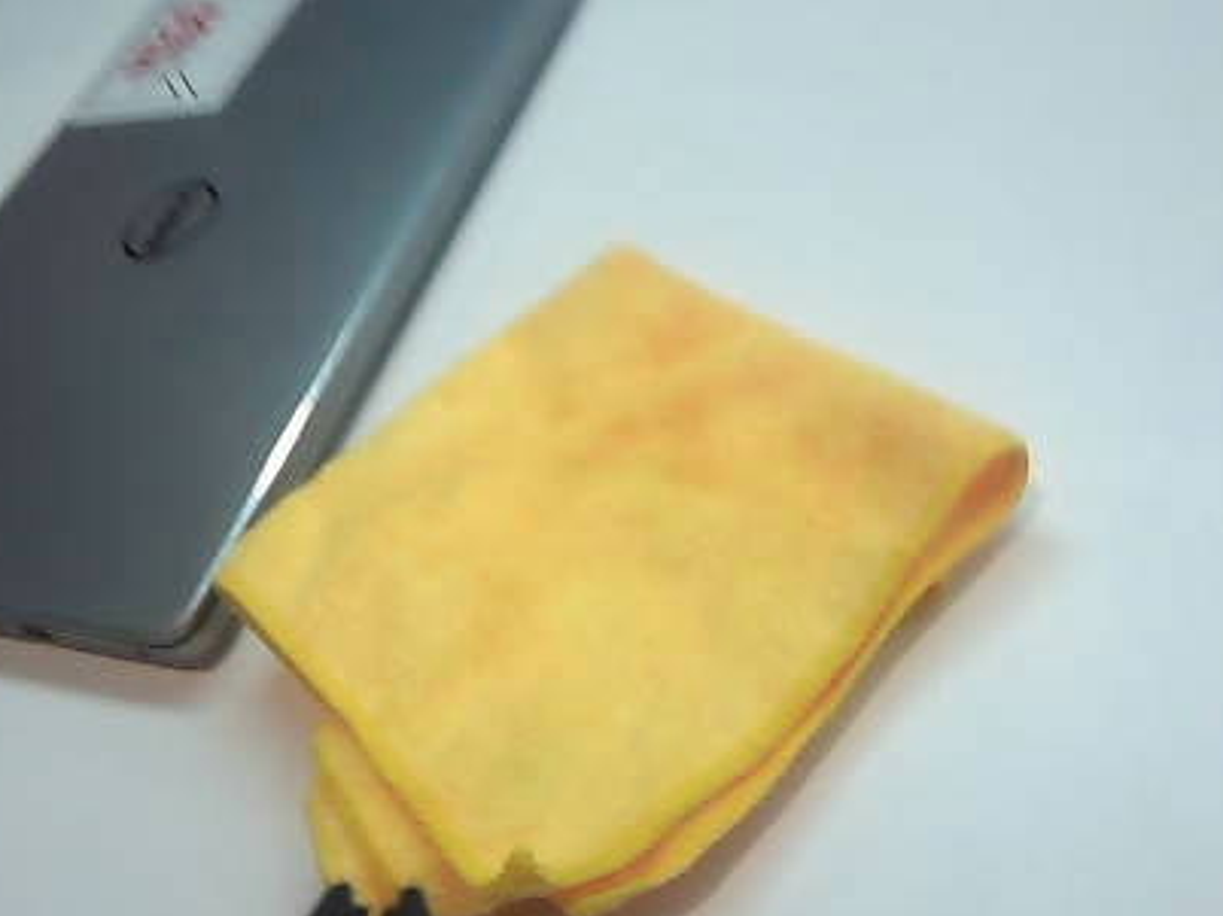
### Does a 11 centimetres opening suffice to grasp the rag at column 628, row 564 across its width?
No.

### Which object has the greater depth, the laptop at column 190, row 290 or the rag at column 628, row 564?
laptop

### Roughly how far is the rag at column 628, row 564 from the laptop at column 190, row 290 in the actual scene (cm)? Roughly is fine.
22

